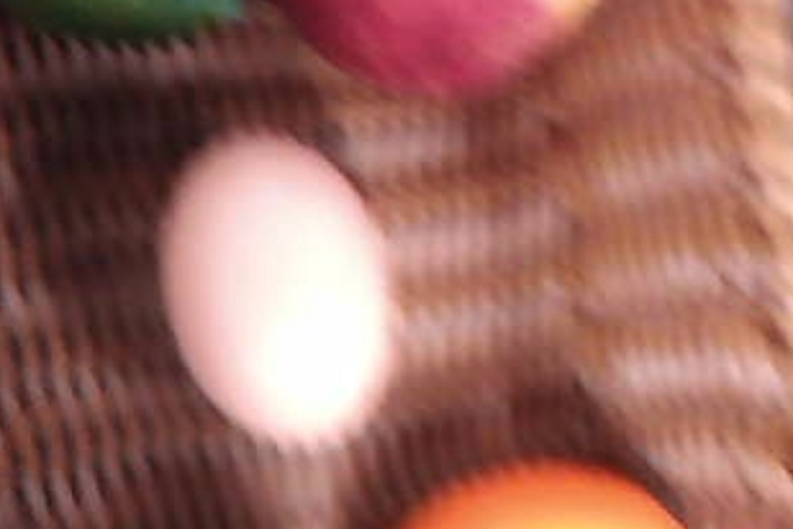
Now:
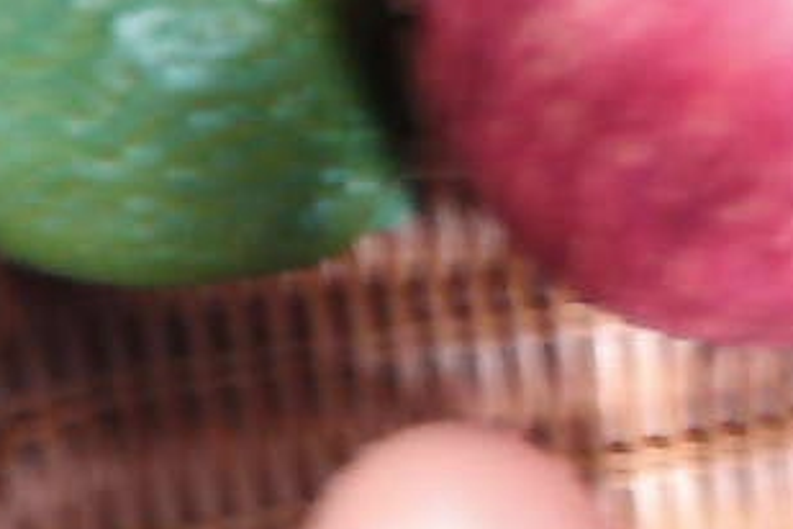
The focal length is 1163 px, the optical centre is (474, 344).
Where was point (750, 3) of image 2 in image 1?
out of view
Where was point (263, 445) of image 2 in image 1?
[141, 182]
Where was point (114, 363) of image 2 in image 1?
[41, 116]
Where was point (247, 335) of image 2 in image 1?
[129, 105]
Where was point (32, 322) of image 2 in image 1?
out of view
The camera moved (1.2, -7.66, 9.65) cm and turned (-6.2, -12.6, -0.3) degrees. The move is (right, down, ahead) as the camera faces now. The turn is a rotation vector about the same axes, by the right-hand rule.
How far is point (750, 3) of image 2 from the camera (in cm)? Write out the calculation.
Same point in image 1: out of view, so can't triangulate
Depth by eye ≈ 8.2 cm
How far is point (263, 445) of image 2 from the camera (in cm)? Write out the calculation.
Same point in image 1: (141, 182)
Lens distortion: small
With the camera's turn undone = (141, 182) rotated by (6.2, 12.6, 0.3) degrees = (403, 58)
Parallax in y = 58 - 445 = -387 px
Pixels from centre = 58 - 344 = -286 px
Depth = (focal length * move down - pixels from centre * move ahead) / parallax = (1163 * (-7.66) - (-286) * 9.65) / (-387) = (-8908.58 - (-2759.9)) / (-387) = -6148.68 / (-387) = 15.9 cm
